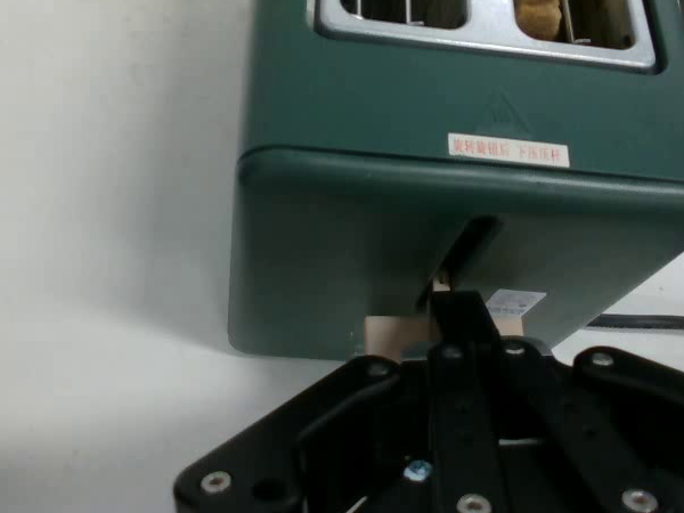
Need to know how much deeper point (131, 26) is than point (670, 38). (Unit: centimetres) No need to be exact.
Approximately 17 cm.
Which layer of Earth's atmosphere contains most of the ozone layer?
The stratosphere
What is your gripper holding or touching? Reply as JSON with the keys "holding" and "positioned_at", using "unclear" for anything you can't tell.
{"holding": "unclear", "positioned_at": "the vertical lever slot on the side of the toaster"}
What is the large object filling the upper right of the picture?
It is a dark green toaster with a silver-framed top.
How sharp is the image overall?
Slightly soft and grainy
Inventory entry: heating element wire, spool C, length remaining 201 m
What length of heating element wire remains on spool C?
Spool C has 201 m of heating element wire remaining.
